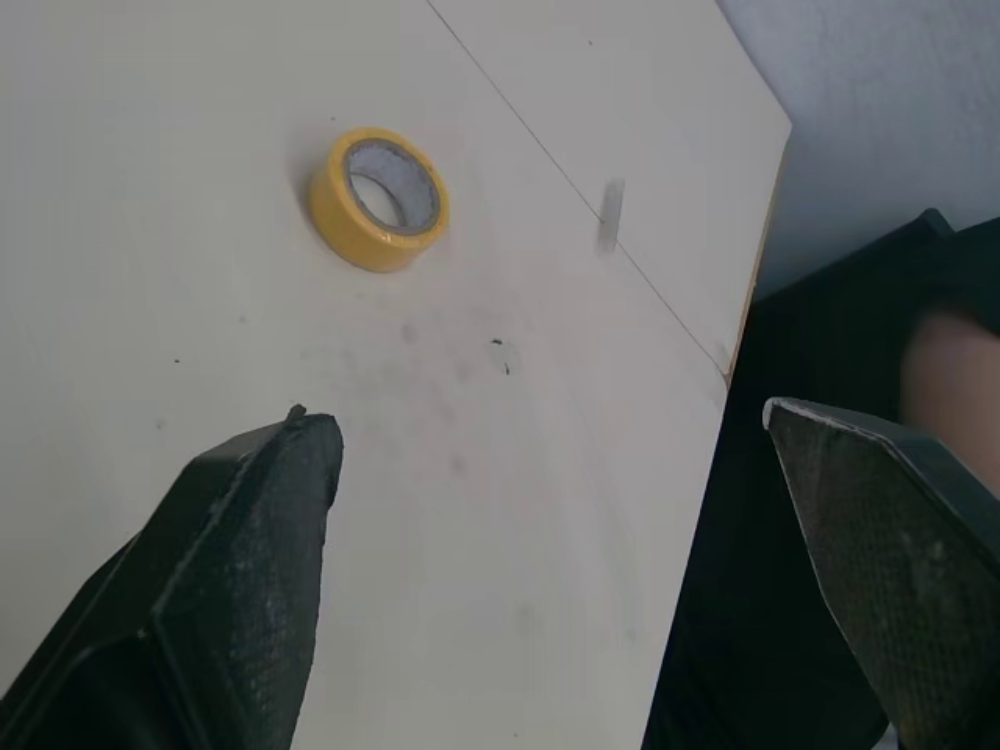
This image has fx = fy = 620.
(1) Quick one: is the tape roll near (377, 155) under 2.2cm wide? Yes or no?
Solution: no
